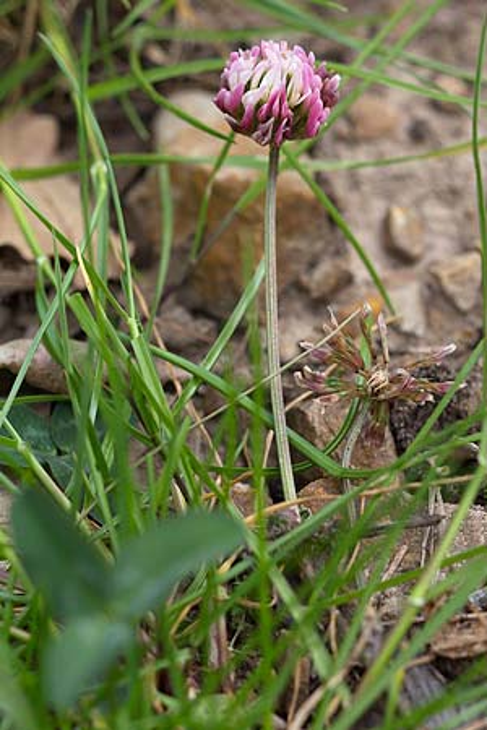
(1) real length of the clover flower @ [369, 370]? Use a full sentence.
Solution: The longest side of the clover flower @ [369, 370] is approximately 2.6 centimetres.
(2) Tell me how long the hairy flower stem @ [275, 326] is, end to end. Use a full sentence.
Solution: The estimate for the length of the hairy flower stem @ [275, 326] is 5.9 centimetres.
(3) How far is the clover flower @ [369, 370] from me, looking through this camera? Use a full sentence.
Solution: Relative to the camera, the clover flower @ [369, 370] sits at a depth of 28.1 centimetres.
